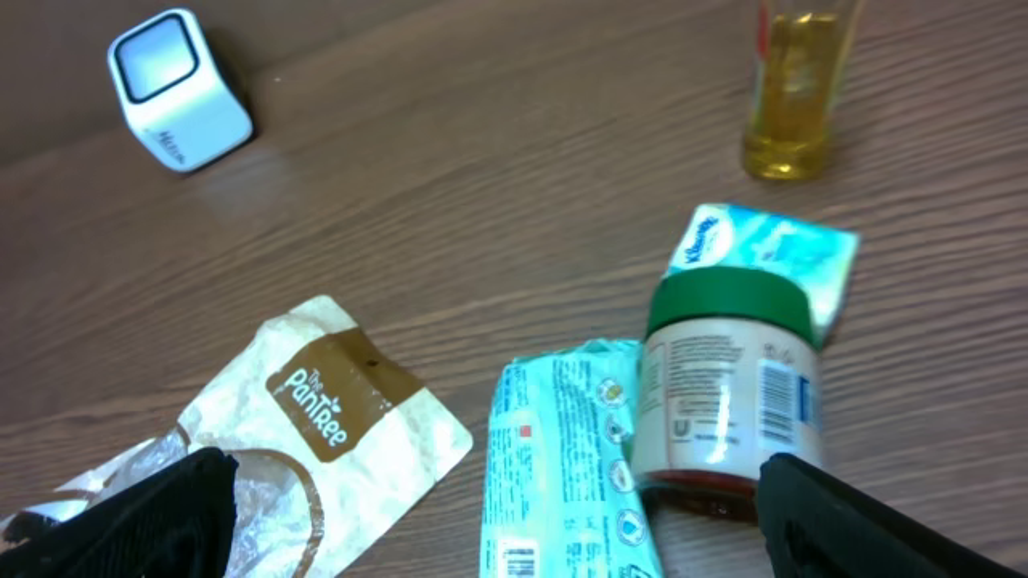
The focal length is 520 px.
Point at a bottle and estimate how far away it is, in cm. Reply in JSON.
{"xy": [805, 32], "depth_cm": 22.8}
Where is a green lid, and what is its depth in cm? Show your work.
Pixel: (709, 291)
Endpoints: (653, 299), (808, 310)
Size in pixels = √((808 - 653)² + (310 - 299)²) = 155 px
Physical size ≈ 5.8 cm
Depth = focal length × physical size / size in pixels = 520 × 5.8 / 155 = 19.5 cm
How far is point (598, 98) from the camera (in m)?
0.371
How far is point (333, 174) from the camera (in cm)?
41.8
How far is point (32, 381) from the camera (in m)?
0.392
